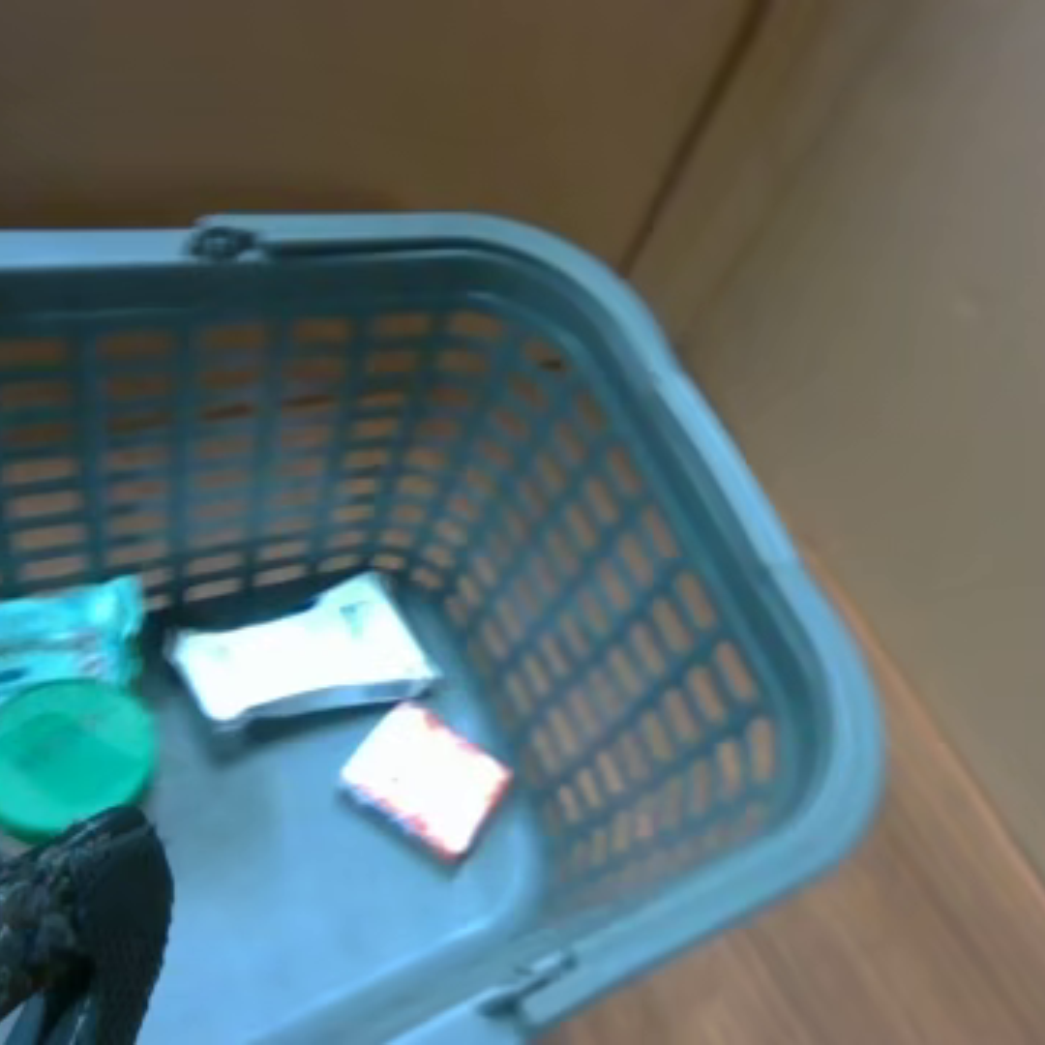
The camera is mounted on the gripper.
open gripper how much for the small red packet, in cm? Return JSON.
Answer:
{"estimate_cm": 7.5}
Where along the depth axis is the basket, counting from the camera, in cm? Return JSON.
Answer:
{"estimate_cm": 41.0}
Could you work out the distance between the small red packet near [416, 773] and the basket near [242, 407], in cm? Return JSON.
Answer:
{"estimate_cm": 20.8}
